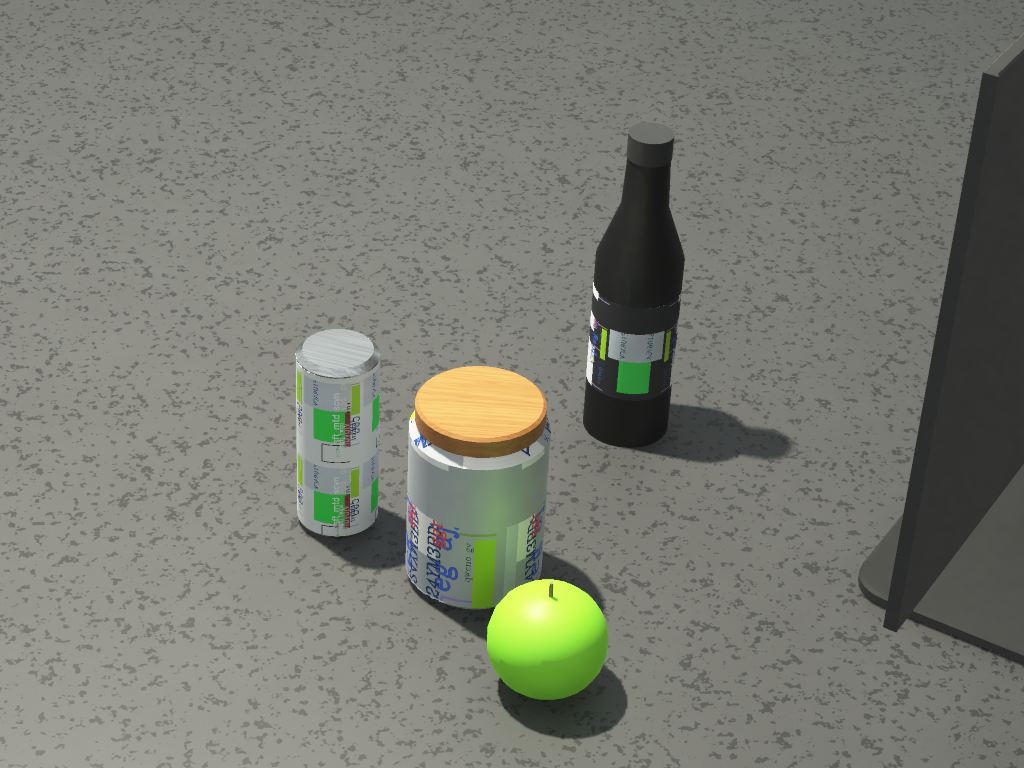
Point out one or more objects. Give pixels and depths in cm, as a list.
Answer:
- can [337, 432]: 143.4 cm

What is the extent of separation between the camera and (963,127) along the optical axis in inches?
78.96

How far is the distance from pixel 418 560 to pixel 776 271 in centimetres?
49.2

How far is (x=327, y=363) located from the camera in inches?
55.72

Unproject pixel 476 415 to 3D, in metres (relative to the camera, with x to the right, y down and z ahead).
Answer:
(-0.021, 0.019, 1.377)

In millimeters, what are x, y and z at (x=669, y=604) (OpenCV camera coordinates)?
(100, 140, 1447)

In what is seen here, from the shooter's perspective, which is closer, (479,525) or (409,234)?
(479,525)

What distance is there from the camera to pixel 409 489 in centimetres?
141.2

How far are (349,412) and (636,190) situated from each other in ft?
0.791

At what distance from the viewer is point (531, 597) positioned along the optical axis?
134.3cm

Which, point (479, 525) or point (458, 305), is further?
point (458, 305)

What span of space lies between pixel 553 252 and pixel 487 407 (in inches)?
17.03

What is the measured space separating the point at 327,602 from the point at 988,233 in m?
0.512

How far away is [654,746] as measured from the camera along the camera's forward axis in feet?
4.393

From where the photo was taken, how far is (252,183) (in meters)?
1.866

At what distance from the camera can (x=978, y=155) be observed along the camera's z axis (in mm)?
1075

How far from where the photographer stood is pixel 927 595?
1450 millimetres

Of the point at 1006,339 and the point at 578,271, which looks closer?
the point at 1006,339
